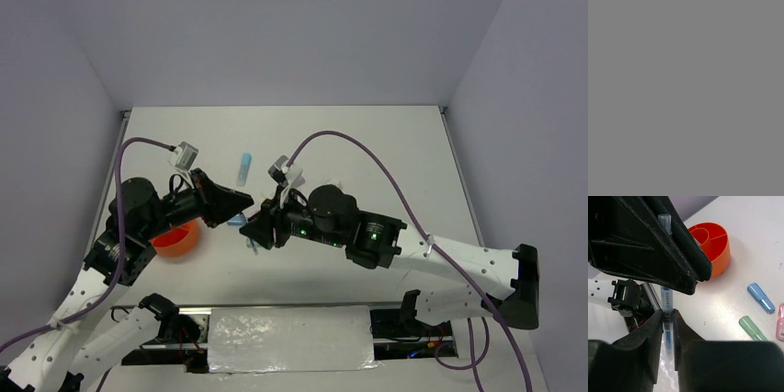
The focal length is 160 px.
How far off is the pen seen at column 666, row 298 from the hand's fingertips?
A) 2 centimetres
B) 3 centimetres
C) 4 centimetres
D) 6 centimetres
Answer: A
